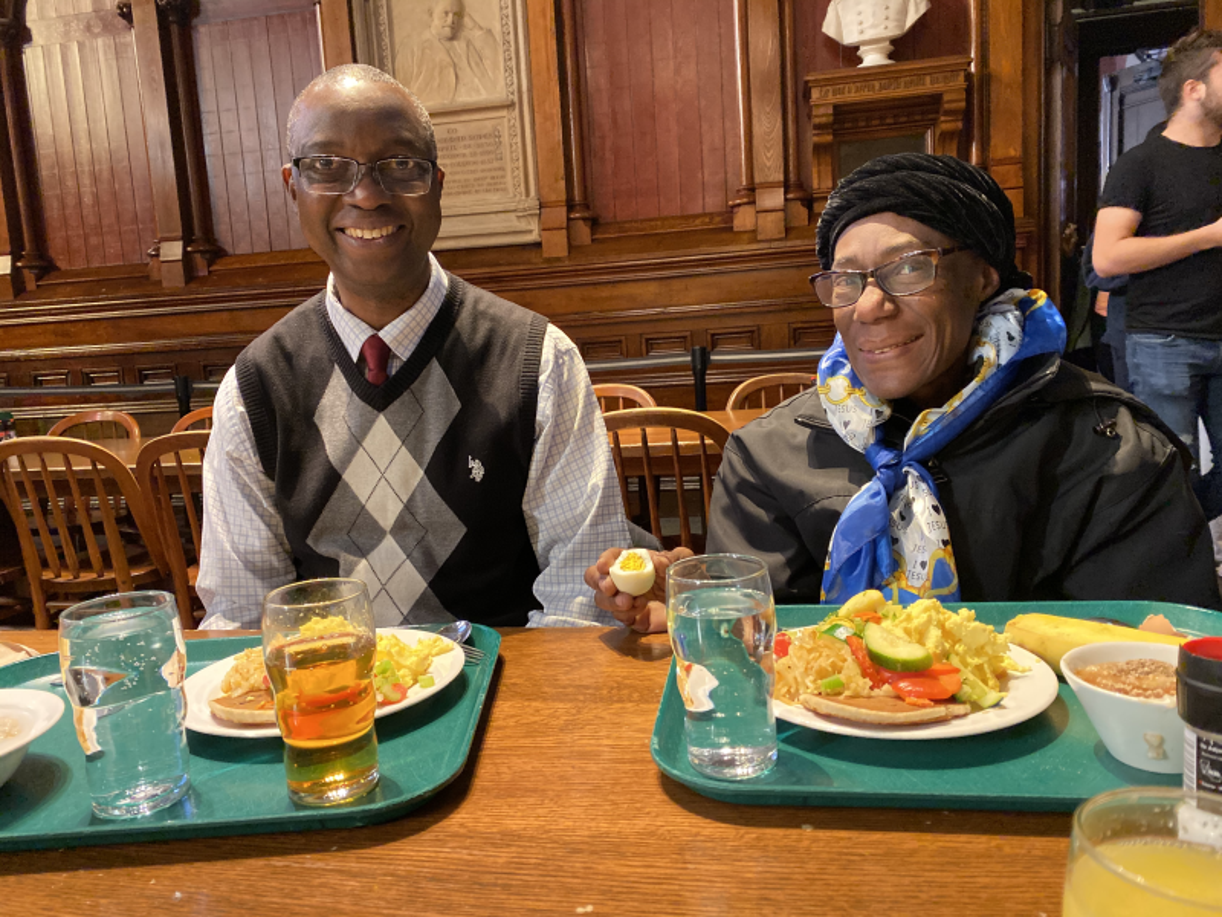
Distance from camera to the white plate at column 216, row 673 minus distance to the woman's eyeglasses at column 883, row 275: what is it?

around -7.9 in

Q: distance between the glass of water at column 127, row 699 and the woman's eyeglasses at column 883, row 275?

around 29.4 in

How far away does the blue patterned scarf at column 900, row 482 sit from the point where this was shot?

around 44.9 in

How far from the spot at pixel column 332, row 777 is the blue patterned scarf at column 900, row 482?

around 24.2 in

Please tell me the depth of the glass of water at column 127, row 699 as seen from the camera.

around 29.8 in

